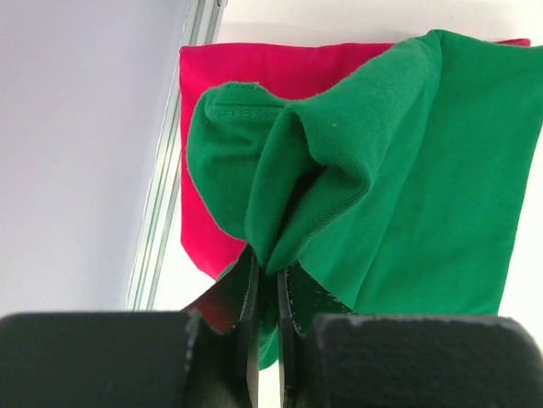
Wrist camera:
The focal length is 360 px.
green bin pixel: green bin not found
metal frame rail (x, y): column 167, row 174
